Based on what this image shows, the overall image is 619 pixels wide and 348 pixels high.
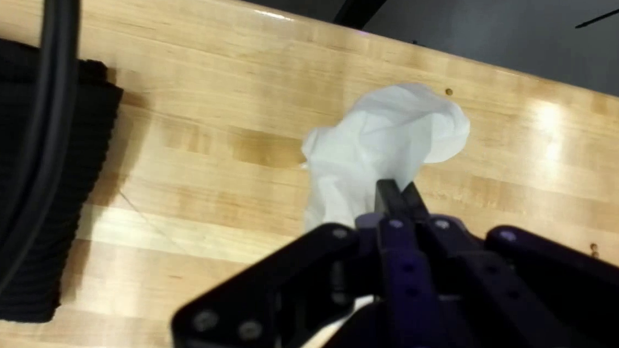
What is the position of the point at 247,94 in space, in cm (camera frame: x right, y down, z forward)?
(-4.8, -6.1, 31.0)

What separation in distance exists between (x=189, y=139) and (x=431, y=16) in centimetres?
118.5

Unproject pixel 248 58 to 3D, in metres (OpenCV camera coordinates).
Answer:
(-0.046, -0.088, 0.308)

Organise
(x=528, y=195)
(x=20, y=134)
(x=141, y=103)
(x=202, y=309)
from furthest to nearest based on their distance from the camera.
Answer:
(x=528, y=195)
(x=141, y=103)
(x=20, y=134)
(x=202, y=309)

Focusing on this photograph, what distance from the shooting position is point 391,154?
0.166m

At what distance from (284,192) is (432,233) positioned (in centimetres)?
20.6

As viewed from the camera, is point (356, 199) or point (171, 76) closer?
point (356, 199)

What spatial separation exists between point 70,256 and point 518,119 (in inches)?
14.78

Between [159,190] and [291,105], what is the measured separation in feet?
0.390

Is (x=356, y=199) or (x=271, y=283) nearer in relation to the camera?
(x=271, y=283)

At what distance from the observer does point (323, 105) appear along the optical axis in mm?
319

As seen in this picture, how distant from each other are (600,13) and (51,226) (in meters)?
1.694

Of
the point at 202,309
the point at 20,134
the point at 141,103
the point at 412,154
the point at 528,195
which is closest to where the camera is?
the point at 202,309

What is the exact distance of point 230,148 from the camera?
1.022 ft

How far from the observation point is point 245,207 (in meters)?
0.316

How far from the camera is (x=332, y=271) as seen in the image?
0.116m

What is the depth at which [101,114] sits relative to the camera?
0.840ft

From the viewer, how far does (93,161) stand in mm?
264

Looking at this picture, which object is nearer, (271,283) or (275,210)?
(271,283)

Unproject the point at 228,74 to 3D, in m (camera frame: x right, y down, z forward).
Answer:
(-0.061, -0.076, 0.307)

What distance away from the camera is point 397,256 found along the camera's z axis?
0.102 m

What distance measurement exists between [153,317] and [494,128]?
1.040ft

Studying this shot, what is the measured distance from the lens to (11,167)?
0.254m
